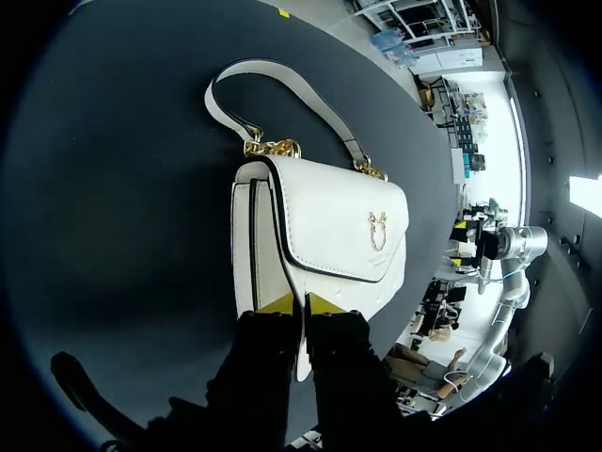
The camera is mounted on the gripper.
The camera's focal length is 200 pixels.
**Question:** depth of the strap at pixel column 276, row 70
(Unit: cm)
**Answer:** About 14 cm from the camera.

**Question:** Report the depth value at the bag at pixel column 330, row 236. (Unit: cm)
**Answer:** It's 12 cm away.

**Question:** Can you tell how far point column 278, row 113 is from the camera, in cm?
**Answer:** That's 16 cm.

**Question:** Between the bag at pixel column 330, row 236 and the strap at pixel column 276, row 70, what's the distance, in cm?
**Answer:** Looks like 16 cm.

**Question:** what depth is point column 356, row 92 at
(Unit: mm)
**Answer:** Point column 356, row 92 sits about 244 mm away.

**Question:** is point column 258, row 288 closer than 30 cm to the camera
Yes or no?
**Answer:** yes

